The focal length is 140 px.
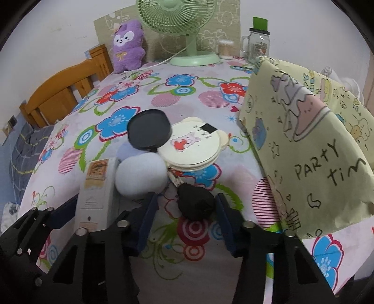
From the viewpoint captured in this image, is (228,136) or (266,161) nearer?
(266,161)

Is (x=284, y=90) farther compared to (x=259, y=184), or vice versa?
(x=259, y=184)

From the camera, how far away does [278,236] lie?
0.062 metres

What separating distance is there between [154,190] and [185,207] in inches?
1.23

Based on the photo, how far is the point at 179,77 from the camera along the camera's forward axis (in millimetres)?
311

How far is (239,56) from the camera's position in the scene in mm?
452

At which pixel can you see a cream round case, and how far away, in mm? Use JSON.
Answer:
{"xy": [194, 147], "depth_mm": 155}

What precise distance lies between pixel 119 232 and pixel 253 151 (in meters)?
0.155

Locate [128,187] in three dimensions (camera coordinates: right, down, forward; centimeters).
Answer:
(-5.3, 2.5, 12.3)

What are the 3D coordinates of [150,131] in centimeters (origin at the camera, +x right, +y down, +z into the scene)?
(-4.3, -3.5, 16.9)

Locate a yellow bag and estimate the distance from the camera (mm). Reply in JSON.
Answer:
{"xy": [304, 150], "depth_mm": 67}

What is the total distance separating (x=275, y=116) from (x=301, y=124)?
3.4 centimetres

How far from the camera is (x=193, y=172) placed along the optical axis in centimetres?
14.7

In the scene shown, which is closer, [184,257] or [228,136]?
[184,257]

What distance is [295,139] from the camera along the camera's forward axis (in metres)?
0.074

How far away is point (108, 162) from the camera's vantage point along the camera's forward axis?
13.9cm

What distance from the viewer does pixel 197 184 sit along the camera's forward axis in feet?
0.452

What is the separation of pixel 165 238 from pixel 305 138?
5.05 inches

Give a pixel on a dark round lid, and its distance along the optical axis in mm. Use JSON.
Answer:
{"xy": [150, 129], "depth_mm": 170}

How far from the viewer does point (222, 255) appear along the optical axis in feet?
0.314
